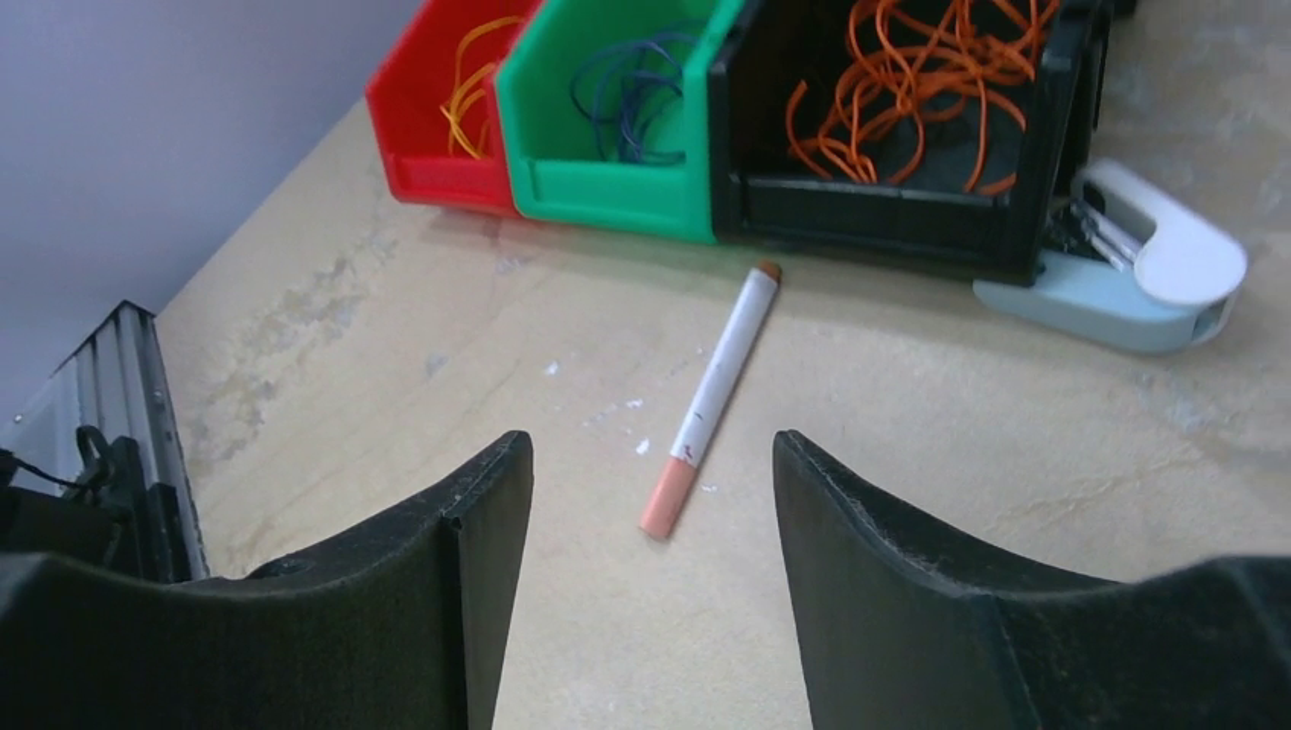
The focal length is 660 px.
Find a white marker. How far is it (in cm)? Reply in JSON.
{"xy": [760, 289], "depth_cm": 27.7}
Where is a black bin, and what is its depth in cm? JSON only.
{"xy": [926, 227], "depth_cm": 22.2}
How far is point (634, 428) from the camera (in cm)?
28.7
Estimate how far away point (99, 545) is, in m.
0.397
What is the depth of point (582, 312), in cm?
33.3
